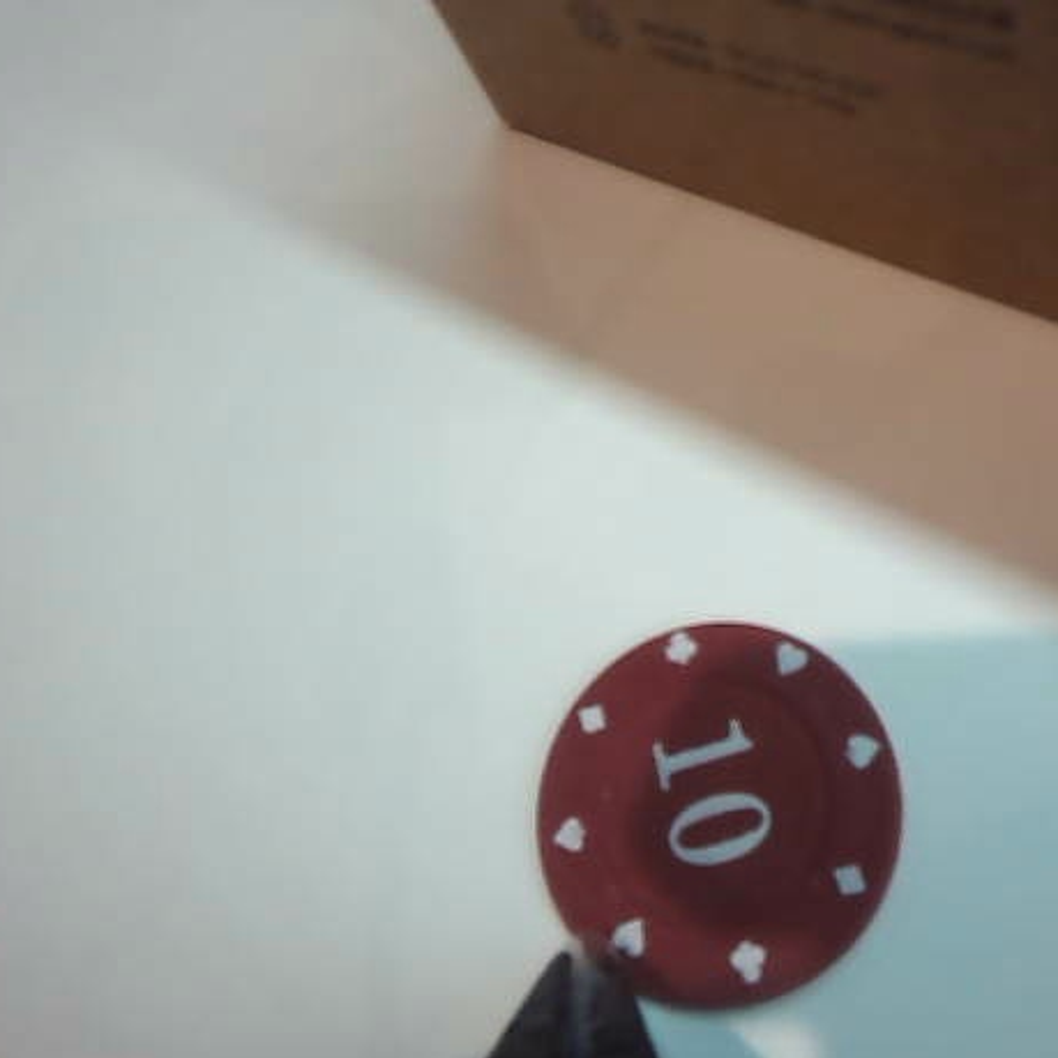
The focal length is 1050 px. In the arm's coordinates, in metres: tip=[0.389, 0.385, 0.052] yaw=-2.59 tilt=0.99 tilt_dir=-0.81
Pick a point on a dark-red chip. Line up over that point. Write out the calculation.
Dark-red chip: pixel (718, 812)
Where the gripper would land: (630, 962)
Gap right in the image ≈ 0.009 m
Gap up in the image ≈ 0.014 m
Image right, in the arm's axes = (cos(yaw), sin(yaw)) = (cos(-2.59), sin(-2.59)) = (-0.852, -0.524)
Image up, in the arm's axes = (-sin(yaw), cos(yaw)) = (0.524, -0.852)
Move = gap right · image right + gap up · image up = 0.009 · (-0.852, -0.524) + 0.014 · (0.524, -0.852) = (0.000, -0.017) m
Target = tip + move = (0.389, 0.385) + (0.000, -0.017) = (0.389, 0.368) m
Length of the move = √(0.000² + (-0.017)²) = 0.017 m
Lined up to begin with (within 0.02 m)? 0.017 < 0.02, so yes
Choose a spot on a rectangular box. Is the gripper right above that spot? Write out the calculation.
Rectangular box: pixel (971, 139)
Where the gripper would land: (630, 962)
Gap right in the image ≈ 0.041 m
Gap up in the image ≈ 0.070 m
Image right, in the arm's axes = (cos(yaw), sin(yaw)) = (cos(-2.59), sin(-2.59)) = (-0.852, -0.524)
Image up, in the arm's axes = (-sin(yaw), cos(yaw)) = (0.524, -0.852)
Move = gap right · image right + gap up · image up = 0.041 · (-0.852, -0.524) + 0.070 · (0.524, -0.852) = (0.002, -0.081) m
Target = tip + move = (0.389, 0.385) + (0.002, -0.081) = (0.391, 0.304) m
Length of the move = √(0.002² + (-0.081)²) = 0.081 m
Lined up (within 0.02 m)? 0.081 ≥ 0.02, so no
